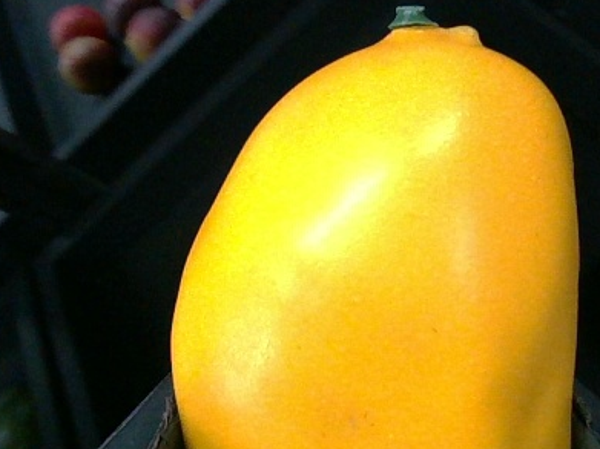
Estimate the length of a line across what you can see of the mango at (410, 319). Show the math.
Actual span ≈ 5.4 cm
Endpoints: (174, 319), (576, 319)
Span in the image = 576 - 174 = 402 px
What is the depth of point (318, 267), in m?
0.072
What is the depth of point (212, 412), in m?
0.077
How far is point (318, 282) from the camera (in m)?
0.072
